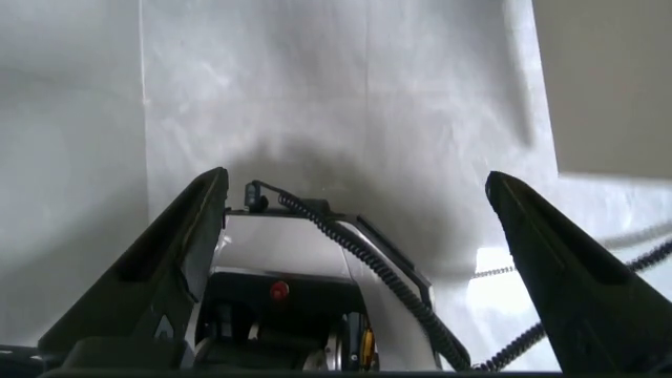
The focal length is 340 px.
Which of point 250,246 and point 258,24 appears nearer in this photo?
point 250,246

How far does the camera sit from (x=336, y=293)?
520 mm

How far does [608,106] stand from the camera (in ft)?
1.203

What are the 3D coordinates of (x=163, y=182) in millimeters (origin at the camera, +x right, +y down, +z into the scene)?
(-434, -15, 873)

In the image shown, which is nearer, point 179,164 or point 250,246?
point 250,246

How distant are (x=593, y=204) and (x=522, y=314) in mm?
262

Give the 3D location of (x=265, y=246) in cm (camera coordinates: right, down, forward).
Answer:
(-10.8, 9.1, 54.2)

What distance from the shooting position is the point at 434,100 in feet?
2.304

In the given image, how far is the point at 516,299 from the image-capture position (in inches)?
27.98

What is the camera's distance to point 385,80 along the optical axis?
2.372 feet

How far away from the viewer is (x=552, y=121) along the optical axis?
0.515m

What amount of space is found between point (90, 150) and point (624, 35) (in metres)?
0.905

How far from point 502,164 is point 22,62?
91.2 cm

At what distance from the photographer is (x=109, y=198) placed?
791 mm

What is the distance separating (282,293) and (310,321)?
0.200 feet

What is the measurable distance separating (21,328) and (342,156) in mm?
695

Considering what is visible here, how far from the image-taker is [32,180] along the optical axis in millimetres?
635

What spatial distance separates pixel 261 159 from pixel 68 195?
1.308 feet

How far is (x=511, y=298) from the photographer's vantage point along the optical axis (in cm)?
71.2

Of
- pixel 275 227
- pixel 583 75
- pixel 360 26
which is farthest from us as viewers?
pixel 360 26

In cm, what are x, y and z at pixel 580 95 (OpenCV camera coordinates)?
(30.5, -11.5, 42.2)

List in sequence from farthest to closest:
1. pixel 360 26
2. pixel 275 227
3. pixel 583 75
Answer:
pixel 360 26 → pixel 275 227 → pixel 583 75
